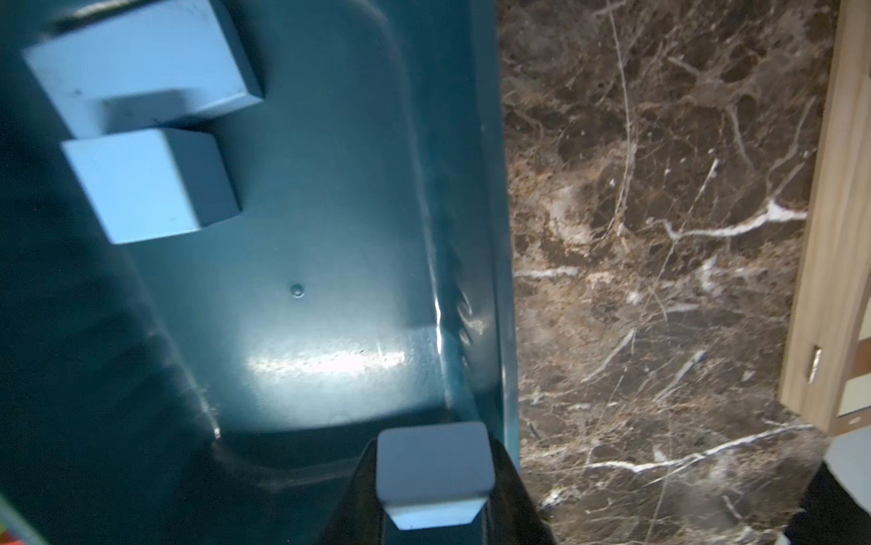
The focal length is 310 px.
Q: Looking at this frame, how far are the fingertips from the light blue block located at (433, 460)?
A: 21 millimeters.
